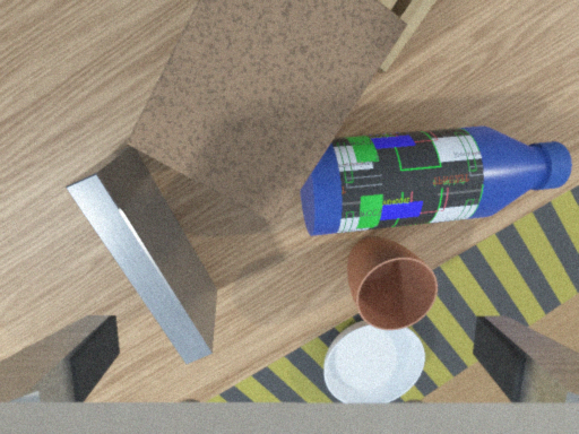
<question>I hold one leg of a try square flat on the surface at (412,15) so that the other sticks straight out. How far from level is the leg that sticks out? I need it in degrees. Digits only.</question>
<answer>89</answer>
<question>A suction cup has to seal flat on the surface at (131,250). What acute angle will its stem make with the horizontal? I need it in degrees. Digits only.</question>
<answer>90</answer>
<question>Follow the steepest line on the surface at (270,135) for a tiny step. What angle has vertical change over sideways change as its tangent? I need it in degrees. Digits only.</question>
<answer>0</answer>
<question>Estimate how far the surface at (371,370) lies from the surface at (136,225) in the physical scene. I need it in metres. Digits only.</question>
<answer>0.23</answer>
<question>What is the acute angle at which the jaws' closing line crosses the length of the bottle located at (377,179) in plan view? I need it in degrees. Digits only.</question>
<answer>4</answer>
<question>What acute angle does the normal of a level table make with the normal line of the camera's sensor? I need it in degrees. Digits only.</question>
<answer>22</answer>
